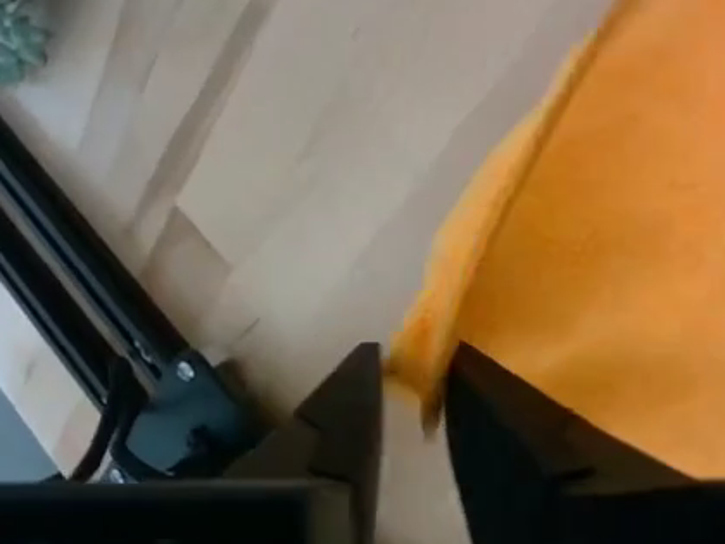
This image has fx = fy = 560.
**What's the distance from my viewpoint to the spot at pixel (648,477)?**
roughly 5.8 cm

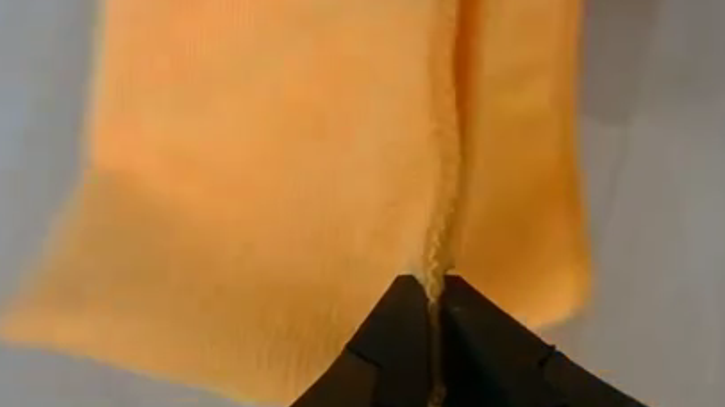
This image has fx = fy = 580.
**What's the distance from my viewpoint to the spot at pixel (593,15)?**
roughly 20.2 cm

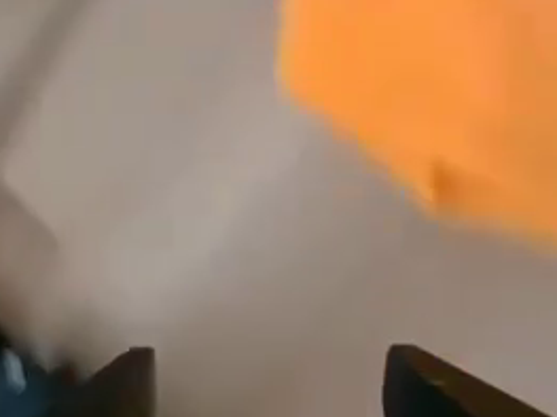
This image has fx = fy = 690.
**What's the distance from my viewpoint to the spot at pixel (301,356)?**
roughly 25.1 cm

